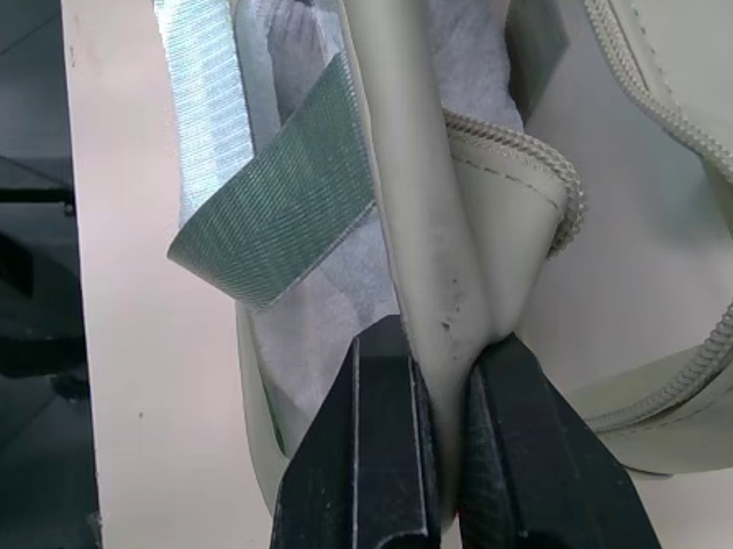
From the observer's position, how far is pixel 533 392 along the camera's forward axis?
70mm

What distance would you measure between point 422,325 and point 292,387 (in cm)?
9.0

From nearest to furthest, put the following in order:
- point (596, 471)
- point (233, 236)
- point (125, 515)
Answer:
point (596, 471) < point (233, 236) < point (125, 515)

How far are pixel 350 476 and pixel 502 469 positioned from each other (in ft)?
0.049

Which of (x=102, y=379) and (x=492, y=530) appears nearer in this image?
(x=492, y=530)

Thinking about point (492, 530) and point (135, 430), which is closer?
point (492, 530)

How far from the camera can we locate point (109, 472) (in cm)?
20.8

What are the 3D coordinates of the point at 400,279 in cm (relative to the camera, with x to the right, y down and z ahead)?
(0.4, 0.1, 7.5)

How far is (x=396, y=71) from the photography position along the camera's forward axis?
0.076 meters

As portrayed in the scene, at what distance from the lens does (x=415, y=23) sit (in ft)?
0.255

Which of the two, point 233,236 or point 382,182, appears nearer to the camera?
point 382,182

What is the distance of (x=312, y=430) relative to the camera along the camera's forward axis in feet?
0.222

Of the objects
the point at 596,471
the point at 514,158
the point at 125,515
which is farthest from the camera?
the point at 125,515

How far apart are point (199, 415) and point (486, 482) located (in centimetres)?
16.9

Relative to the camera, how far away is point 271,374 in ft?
0.540

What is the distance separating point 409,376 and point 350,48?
39 mm

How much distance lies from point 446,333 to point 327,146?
36mm

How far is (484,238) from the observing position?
0.276 ft

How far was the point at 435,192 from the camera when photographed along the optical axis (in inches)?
2.92

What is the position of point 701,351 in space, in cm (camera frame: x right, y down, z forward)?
(4.7, 1.1, 9.0)

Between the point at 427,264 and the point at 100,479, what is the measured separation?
0.576ft

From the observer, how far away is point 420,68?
0.077 m

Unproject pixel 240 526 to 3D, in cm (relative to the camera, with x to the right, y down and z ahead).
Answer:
(-4.1, 8.3, 21.0)
